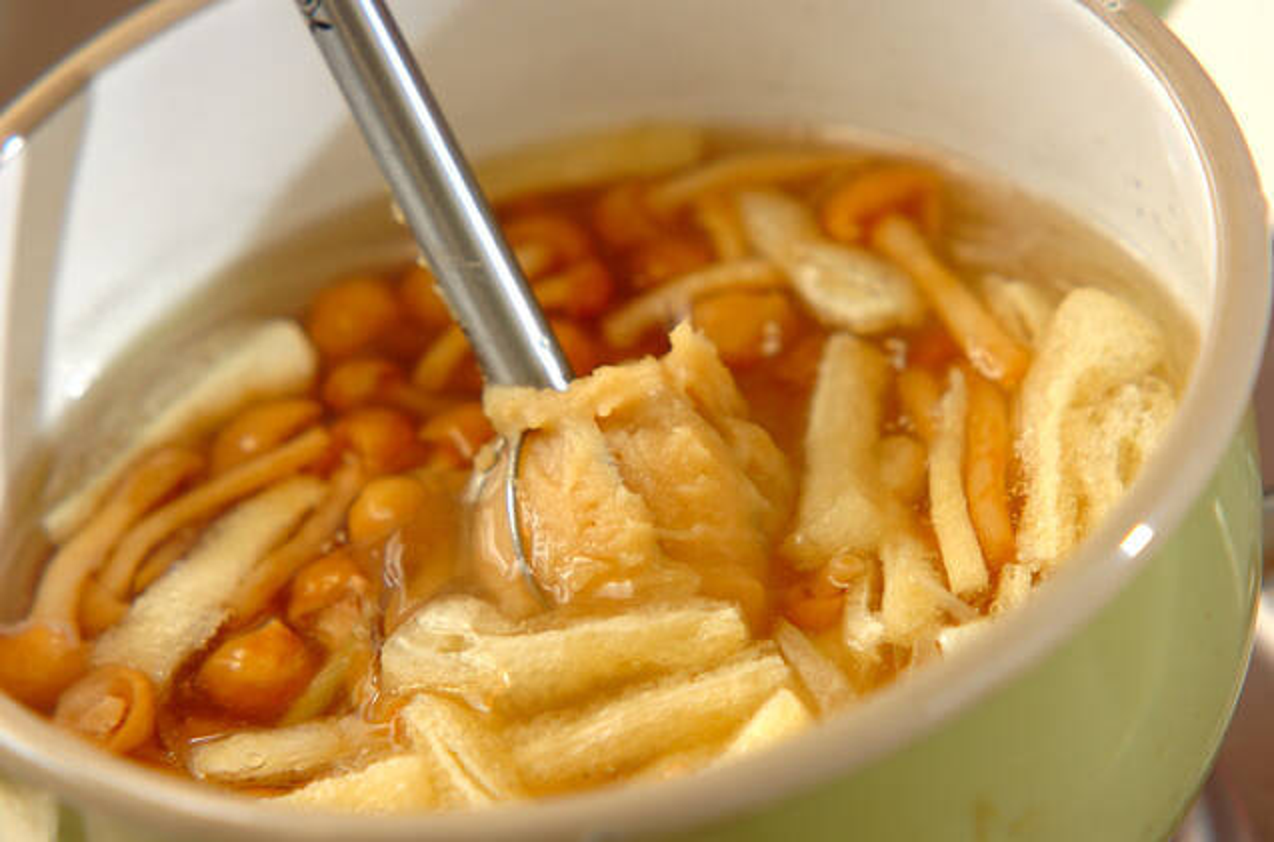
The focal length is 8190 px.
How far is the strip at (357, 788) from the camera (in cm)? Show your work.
Edge pixels: (280, 798), (439, 781)
True size ≈ 2.1 cm
Size in pixels = √((439 − 280)² + (798 − 781)²) = 160 px
Depth = focal length × true size ÷ size in pixels = 8190 × 2.1 ÷ 160 = 107.5 cm
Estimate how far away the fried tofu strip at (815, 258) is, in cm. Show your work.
Edge pixels: (738, 201), (918, 322)
True size ≈ 3.0 cm
Size in pixels = √((918 − 738)² + (322 − 201)²) = 217 px
Depth = focal length × true size ÷ size in pixels = 8190 × 3.0 ÷ 217 = 113.2 cm
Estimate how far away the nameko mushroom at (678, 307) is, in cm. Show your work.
Edge pixels: (603, 331), (773, 265)
True size ≈ 2.5 cm
Size in pixels = √((773 − 603)² + (331 − 265)²) = 182 px
Depth = focal length × true size ÷ size in pixels = 8190 × 2.5 ÷ 182 = 112.5 cm
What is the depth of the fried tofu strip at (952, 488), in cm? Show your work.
Edge pixels: (950, 374), (974, 593)
True size ≈ 2.9 cm
Size in pixels = √((974 − 950)² + (593 − 374)²) = 220 px
Depth = focal length × true size ÷ size in pixels = 8190 × 2.9 ÷ 220 = 108.0 cm
